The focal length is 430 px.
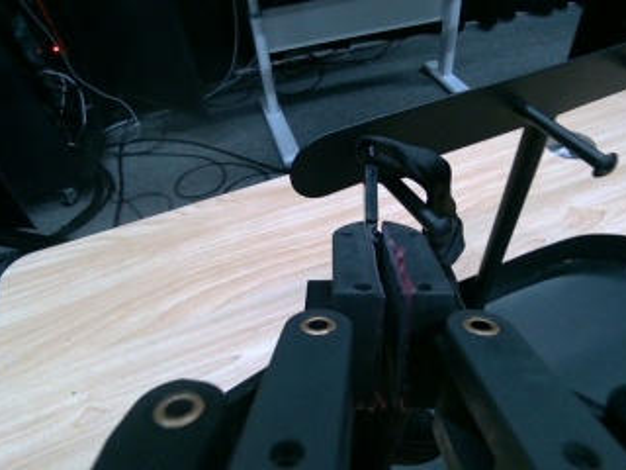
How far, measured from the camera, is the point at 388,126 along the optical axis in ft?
0.39

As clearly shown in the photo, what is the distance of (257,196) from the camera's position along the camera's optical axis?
16.34 inches

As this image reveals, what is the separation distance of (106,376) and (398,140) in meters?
0.28

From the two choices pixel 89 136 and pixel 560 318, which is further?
pixel 89 136

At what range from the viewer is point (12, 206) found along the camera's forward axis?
1189mm

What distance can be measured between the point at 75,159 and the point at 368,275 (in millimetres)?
1536

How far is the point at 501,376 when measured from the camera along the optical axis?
0.06 meters

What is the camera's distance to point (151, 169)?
1.54 meters

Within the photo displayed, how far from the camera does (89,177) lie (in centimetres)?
145.9

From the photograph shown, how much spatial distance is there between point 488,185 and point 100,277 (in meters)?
0.35

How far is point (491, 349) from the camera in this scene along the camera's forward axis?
0.06 metres

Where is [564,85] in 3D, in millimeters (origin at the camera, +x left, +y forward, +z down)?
(-97, 158, -58)

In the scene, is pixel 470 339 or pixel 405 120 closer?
pixel 470 339

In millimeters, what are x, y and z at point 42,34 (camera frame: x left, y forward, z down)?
(967, 1556, -718)

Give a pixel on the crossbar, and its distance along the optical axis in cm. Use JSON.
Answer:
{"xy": [505, 108], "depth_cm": 15.2}

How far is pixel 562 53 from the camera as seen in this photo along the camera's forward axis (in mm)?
1858

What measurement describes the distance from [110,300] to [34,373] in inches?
2.74

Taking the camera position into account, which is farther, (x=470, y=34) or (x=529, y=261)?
(x=470, y=34)
